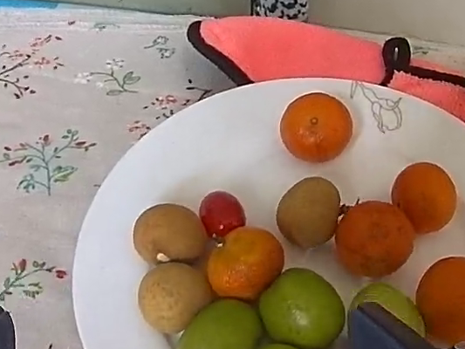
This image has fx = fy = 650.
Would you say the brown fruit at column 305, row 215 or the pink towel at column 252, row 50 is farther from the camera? the pink towel
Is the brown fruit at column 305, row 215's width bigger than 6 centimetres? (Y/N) N
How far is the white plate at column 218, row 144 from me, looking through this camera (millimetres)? 312 millimetres
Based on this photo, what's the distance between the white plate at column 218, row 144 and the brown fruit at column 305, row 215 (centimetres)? 6.5 centimetres
